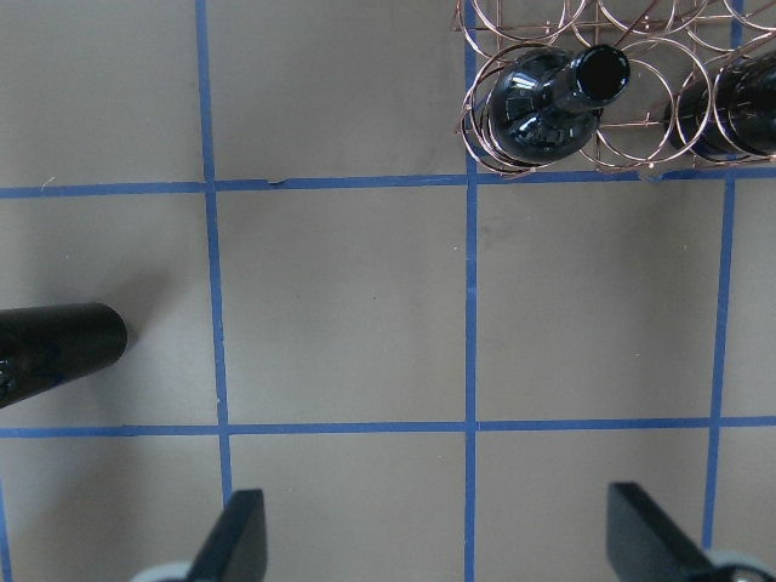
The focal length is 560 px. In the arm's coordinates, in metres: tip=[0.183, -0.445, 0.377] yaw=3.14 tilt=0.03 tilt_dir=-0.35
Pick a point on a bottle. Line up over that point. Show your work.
Bottle: pixel (548, 97)
Where the gripper would land: (416, 318)
Error right in the picture ~ 0.074 m
Error up in the picture ~ 0.154 m
Picture right, in the arm's axes = (cos(yaw), sin(yaw)) = (cos(3.14), sin(3.14)) = (-1.000, 0.002)
Picture up, in the arm's axes = (-sin(yaw), cos(yaw)) = (-0.002, -1.000)
Move = error right * picture right + error up * picture up = 0.074 * (-1.000, 0.002) + 0.154 * (-0.002, -1.000) = (-0.074, -0.154) m
Target = tip + move = (0.183, -0.445) + (-0.074, -0.154) = (0.109, -0.599) m
Length of the move = sqrt((-0.074)**2 + (-0.154)**2) = 0.171 m
Lined up before moving (within 0.02 m)? 0.171 >= 0.02, so no
